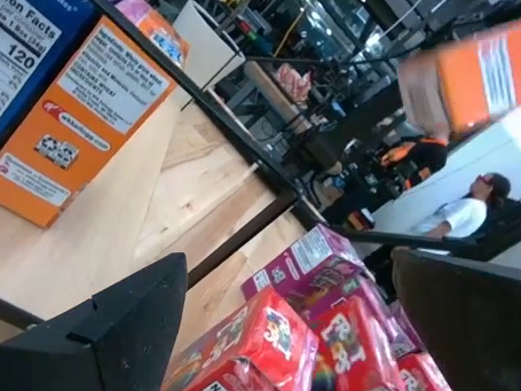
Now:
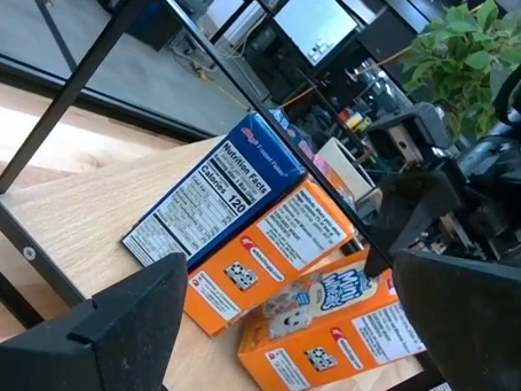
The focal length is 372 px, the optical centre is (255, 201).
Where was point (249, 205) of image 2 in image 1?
[38, 58]
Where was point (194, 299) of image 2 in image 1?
[8, 189]
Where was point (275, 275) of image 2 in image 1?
[98, 144]
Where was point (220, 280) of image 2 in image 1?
[33, 160]
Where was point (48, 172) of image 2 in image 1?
out of view
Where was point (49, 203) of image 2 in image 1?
out of view
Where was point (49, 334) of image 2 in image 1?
on the gripper
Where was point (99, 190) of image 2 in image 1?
out of view
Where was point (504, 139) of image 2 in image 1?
out of view
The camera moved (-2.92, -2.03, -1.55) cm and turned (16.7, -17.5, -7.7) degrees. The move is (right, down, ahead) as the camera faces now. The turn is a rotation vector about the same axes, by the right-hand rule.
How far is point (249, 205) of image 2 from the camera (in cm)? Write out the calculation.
Match in image 1: (38, 58)
Lens distortion: small
With the camera's turn undone = (38, 58) rotated by (-16.7, 17.5, 7.7) degrees = (190, 166)
Disparity in x = 190 - 249 = -59 px
Pixels from centre = 190 - 255 = -65 px
Depth = (focal length · move right - pixels from centre · move ahead) / disparity = (372 · (-2.92) - (-65) · (-1.55)) / (-59) = (-1086.24 - 100.75) / (-59) = -1186.99 / (-59) = 20.1 cm
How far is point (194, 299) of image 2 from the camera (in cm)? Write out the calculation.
Match in image 1: (8, 189)
Lens distortion: small
With the camera's turn undone = (8, 189) rotated by (-16.7, 17.5, 7.7) degrees = (141, 272)
Disparity in x = 141 - 194 = -53 px
Pixels from centre = 141 - 255 = -114 px
Depth = (focal length · move right - pixels from centre · move ahead) / disparity = (372 · (-2.92) - (-114) · (-1.55)) / (-53) = (-1086.24 - 176.7) / (-53) = -1262.94 / (-53) = 23.8 cm
